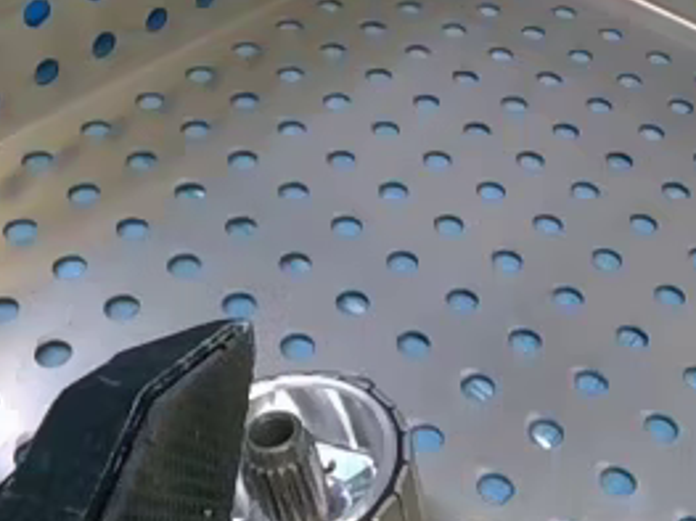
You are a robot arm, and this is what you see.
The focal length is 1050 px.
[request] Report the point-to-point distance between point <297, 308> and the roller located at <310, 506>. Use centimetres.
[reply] 6.3
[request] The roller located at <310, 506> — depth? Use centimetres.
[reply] 13.9
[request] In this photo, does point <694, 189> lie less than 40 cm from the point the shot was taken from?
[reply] yes
